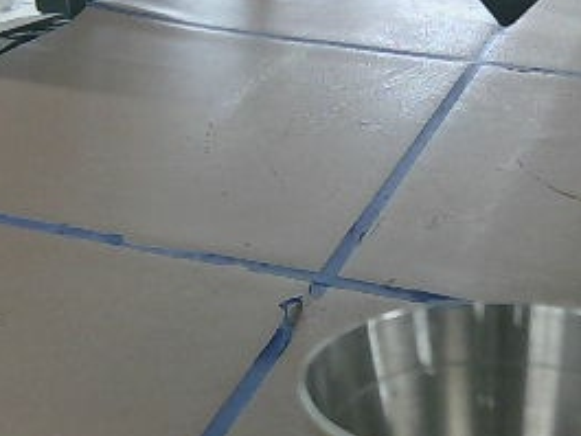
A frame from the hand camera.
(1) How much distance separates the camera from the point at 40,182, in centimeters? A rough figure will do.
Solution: 71 centimeters
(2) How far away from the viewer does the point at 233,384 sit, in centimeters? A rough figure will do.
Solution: 51 centimeters
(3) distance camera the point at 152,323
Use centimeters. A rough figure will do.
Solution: 56 centimeters
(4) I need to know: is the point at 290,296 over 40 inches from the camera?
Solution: no
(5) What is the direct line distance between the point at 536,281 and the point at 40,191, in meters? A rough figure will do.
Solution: 0.33 meters
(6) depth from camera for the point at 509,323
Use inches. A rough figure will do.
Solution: 9 inches
